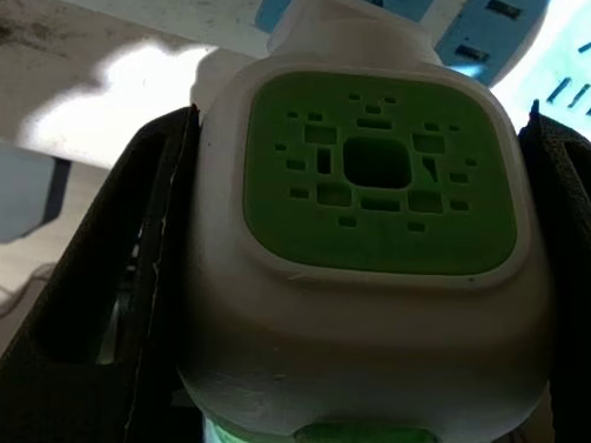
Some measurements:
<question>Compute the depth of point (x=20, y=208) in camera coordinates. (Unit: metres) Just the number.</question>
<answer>0.957</answer>
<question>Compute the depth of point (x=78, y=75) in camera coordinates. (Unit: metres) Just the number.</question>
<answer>0.208</answer>
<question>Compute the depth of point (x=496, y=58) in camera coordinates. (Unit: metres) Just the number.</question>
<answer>0.181</answer>
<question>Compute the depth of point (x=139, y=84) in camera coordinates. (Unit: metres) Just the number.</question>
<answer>0.212</answer>
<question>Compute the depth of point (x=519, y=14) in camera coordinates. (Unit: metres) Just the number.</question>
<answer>0.173</answer>
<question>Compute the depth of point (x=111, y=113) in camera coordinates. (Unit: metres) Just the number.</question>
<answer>0.220</answer>
